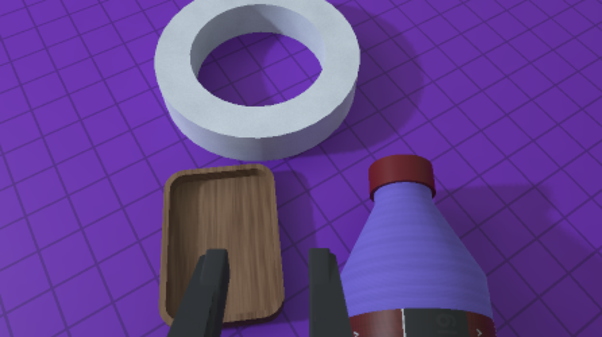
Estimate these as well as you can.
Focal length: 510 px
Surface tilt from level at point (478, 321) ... 37 deg
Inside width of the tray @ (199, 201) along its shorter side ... 1.9 inches
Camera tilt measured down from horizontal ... 62 deg
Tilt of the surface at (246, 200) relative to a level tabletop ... 0 deg
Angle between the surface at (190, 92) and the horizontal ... 0 deg
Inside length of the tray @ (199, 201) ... 2.8 inches
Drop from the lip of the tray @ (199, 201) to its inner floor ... 0.3 inches
